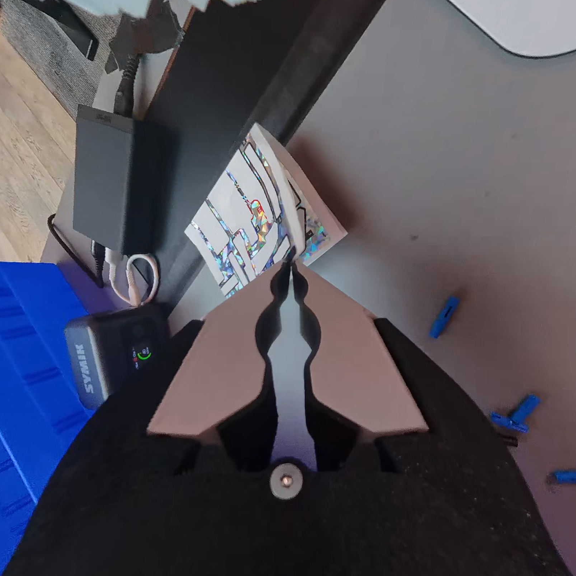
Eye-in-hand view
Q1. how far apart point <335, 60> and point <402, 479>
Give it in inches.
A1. Close to 8 inches.

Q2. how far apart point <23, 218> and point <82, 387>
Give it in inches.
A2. Close to 83 inches.

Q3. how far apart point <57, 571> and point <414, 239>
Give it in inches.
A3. Close to 7 inches.

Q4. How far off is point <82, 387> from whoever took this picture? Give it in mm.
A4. The depth is 229 millimetres.

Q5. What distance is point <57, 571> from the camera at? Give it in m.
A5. The depth is 0.04 metres.

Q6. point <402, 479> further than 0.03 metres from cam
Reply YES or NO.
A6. YES

